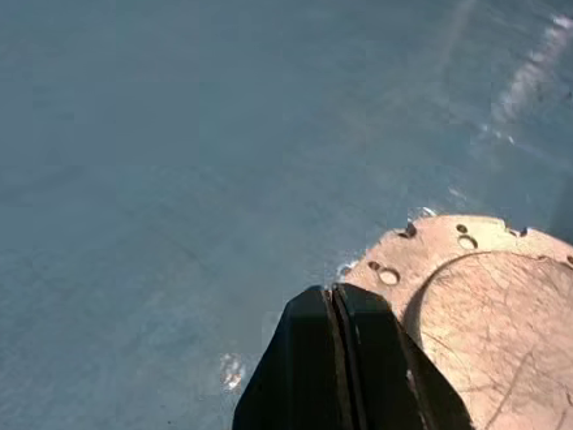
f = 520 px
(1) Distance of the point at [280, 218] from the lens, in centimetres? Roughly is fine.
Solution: I'd say 18 centimetres.
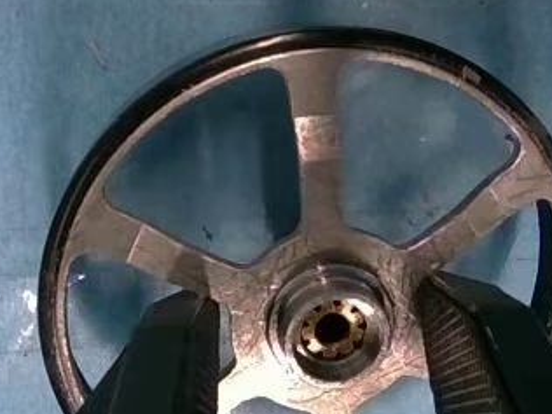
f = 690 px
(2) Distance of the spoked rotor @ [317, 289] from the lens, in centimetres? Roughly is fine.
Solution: I'd say 11 centimetres.
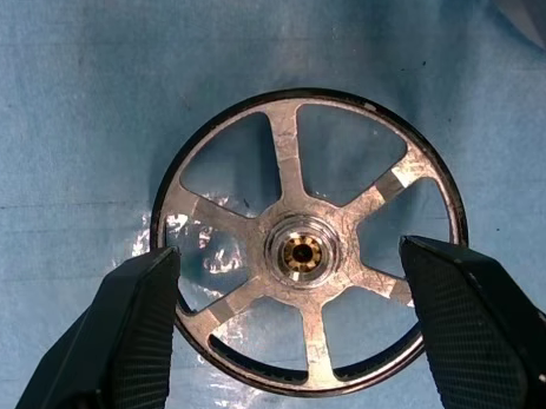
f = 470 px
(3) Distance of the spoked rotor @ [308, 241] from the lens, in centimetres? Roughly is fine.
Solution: I'd say 12 centimetres.
